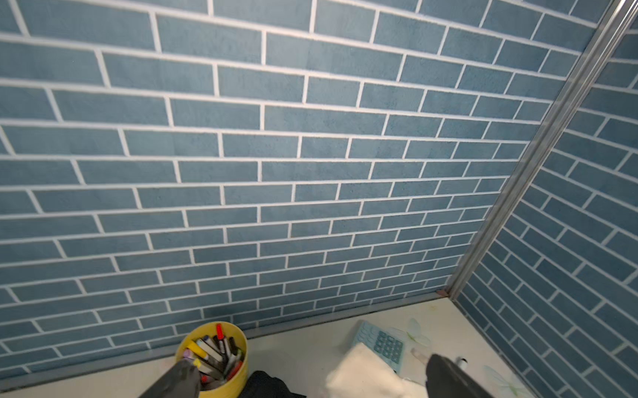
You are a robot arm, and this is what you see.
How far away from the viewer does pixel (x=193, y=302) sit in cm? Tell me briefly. Relative to the camera, pixel (x=193, y=302) sits at a depth of 51.5 centimeters.
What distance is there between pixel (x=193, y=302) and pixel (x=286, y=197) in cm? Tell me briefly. Pixel (x=286, y=197) lies at a distance from pixel (x=193, y=302) of about 29.9 centimeters.
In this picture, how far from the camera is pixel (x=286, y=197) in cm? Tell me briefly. Pixel (x=286, y=197) lies at roughly 47.0 centimeters from the camera.
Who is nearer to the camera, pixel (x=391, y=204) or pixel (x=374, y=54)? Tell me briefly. Between pixel (x=374, y=54) and pixel (x=391, y=204), the nearer to the camera turns out to be pixel (x=374, y=54).
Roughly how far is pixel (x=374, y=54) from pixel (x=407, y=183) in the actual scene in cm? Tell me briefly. distance from pixel (x=374, y=54) to pixel (x=407, y=183) is roughly 26.2 centimeters
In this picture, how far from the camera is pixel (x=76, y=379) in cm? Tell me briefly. The distance between the lens and pixel (x=76, y=379) is 45.6 centimeters.
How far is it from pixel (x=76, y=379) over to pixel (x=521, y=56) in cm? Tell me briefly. Pixel (x=521, y=56) lies at a distance from pixel (x=76, y=379) of about 104.4 centimeters.
